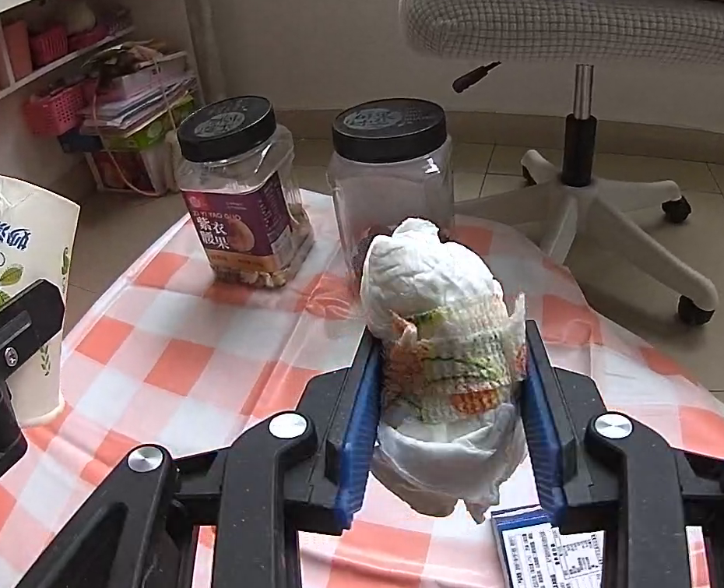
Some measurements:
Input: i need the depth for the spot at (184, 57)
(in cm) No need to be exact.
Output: 121cm.
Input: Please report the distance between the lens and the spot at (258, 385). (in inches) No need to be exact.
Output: 15in.
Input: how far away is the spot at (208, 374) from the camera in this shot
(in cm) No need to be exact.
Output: 40cm.
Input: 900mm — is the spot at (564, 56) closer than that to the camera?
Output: Yep.
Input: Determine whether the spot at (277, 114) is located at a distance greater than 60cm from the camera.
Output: Yep.
